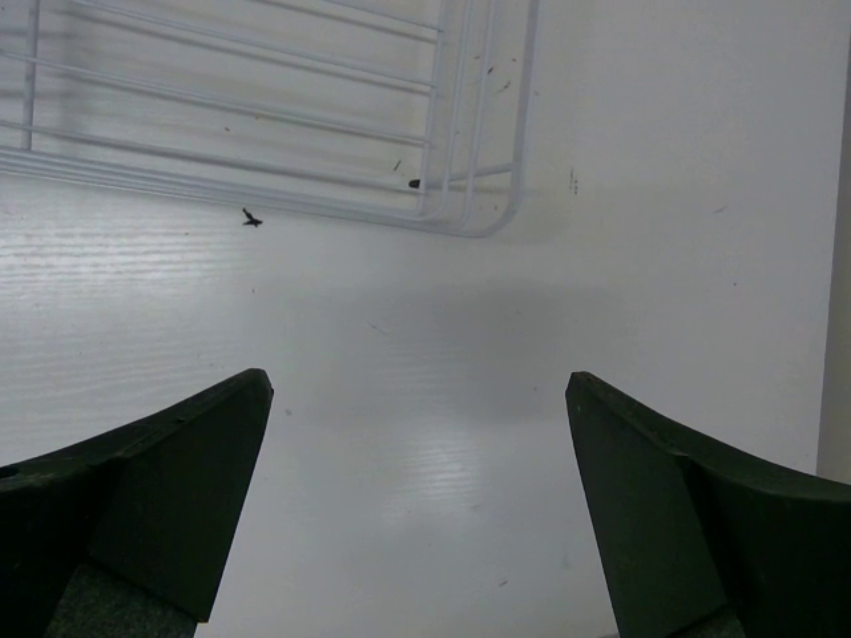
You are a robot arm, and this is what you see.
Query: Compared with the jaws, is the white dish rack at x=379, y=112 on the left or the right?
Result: left
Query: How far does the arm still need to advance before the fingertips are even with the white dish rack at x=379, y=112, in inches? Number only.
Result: 8.0
